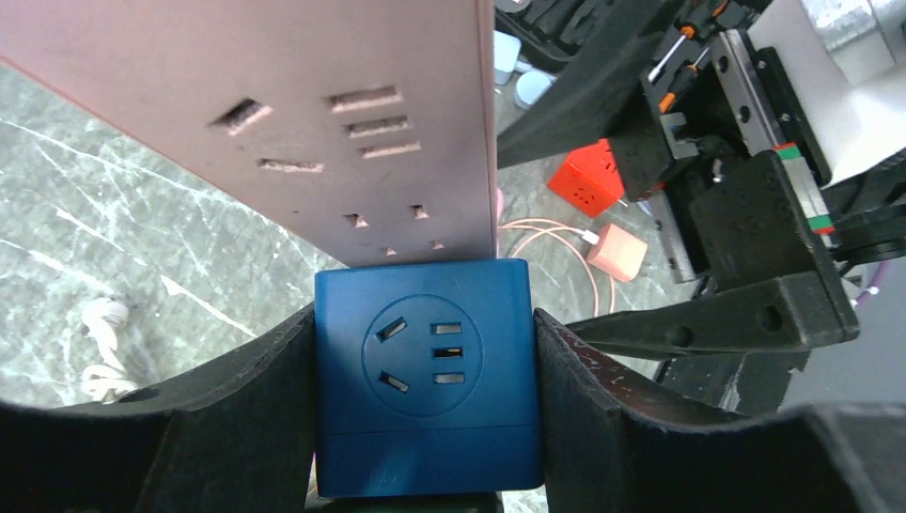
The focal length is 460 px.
Q: Moving the blue cube at (427,428) so it sits at the pink charger: farther from the camera, or closer to the camera?
A: farther
Q: When the blue cube at (427,428) is the comparison point, does the red cube at (586,184) sit farther from the camera or closer to it?
A: farther
Q: The blue cube at (427,428) stays put; if you carried the pink charger there, would you move it right or left across the image?
A: left
Q: Looking at the gripper camera image, is the pink charger wider than 20 millimeters?
A: Yep.
Q: Compared with the red cube at (586,184), which side is the blue cube at (427,428) on in the image, left or right?
A: left
Q: Please state whether the blue cube at (427,428) is down or up from the pink charger in the image frame.
A: down
